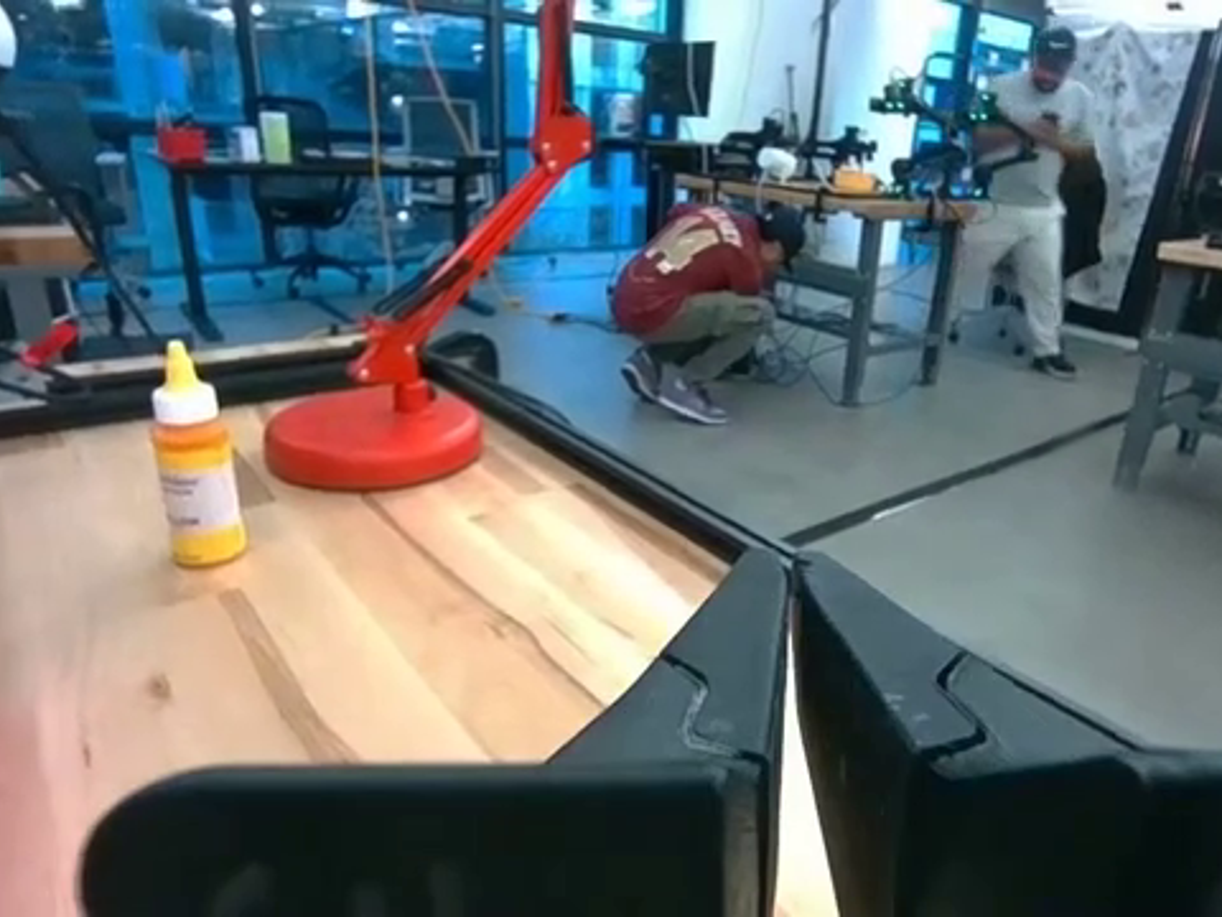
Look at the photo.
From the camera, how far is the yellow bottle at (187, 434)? Approximately 42.2 centimeters.
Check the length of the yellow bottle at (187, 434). Approximately 12.0 centimeters.
